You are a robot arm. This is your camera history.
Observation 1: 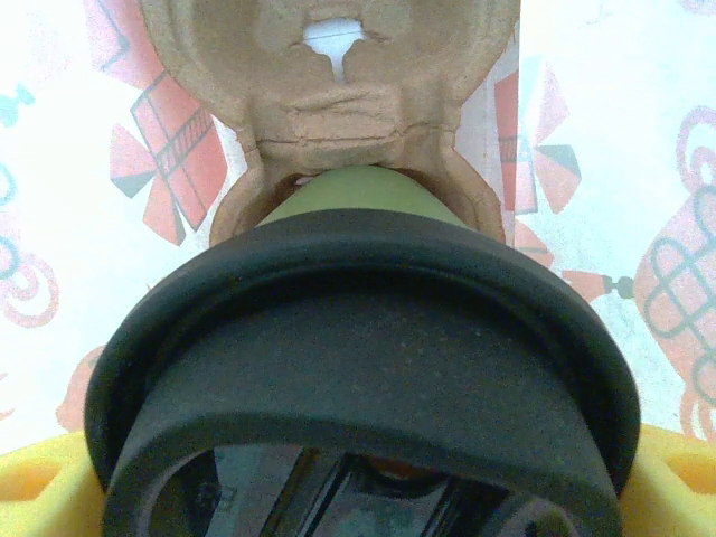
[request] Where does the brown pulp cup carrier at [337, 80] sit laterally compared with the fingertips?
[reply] 7 mm to the left.
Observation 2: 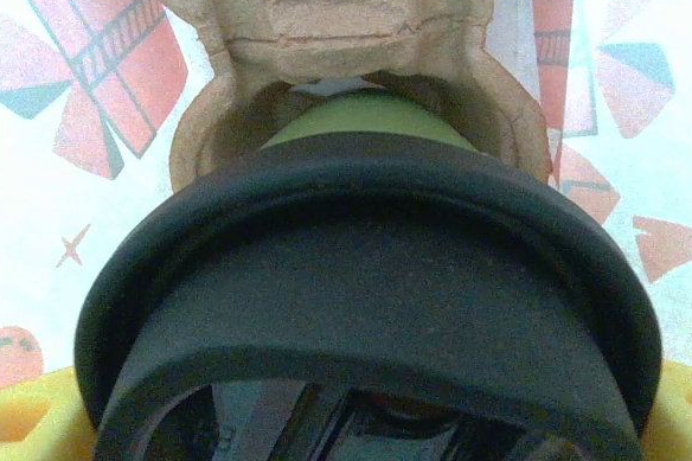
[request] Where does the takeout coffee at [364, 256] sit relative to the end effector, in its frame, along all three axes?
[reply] 1 mm to the left, 37 mm up and 14 mm back.
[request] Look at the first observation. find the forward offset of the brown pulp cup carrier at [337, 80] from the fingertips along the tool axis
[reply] 97 mm.
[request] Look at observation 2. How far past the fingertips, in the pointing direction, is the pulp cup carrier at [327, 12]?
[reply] 62 mm.
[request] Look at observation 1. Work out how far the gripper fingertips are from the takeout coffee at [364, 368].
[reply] 44 mm.
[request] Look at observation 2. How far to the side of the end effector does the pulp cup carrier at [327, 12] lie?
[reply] 10 mm to the left.
